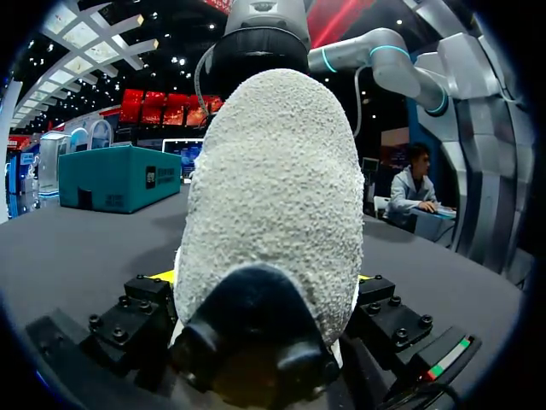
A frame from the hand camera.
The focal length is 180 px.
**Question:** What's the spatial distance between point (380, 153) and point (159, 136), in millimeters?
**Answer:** I get 5973 millimeters.

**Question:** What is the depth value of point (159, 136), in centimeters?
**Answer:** Estimated at 432 centimeters.

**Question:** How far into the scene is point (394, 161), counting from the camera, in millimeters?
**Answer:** It's 3313 millimeters away.

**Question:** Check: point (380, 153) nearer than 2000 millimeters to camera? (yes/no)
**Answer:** No.

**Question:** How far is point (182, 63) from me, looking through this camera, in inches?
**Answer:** 133 inches or so.

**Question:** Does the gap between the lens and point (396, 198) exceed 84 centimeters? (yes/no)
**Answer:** Yes.

